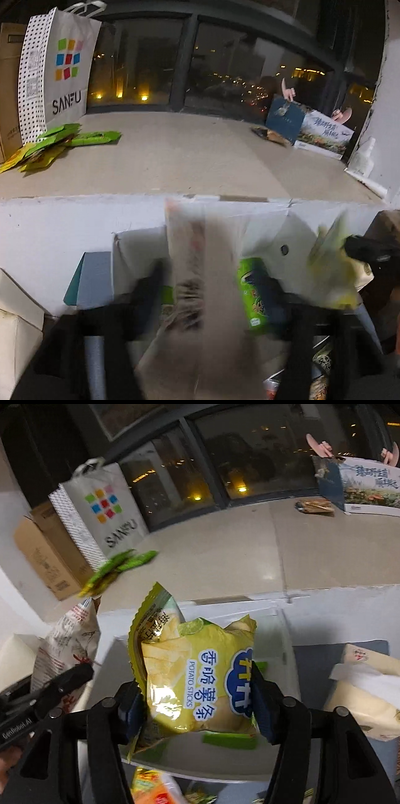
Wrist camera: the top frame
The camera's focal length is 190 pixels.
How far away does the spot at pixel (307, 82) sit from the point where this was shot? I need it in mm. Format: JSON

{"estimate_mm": 670}

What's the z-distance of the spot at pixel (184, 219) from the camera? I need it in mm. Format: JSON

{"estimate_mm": 274}

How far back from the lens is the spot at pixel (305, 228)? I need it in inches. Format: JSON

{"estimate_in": 10.9}

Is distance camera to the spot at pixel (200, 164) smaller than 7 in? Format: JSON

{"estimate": false}

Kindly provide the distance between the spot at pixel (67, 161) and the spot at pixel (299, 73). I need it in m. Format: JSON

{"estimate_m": 0.937}

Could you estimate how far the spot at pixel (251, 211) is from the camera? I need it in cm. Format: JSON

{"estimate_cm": 29.5}

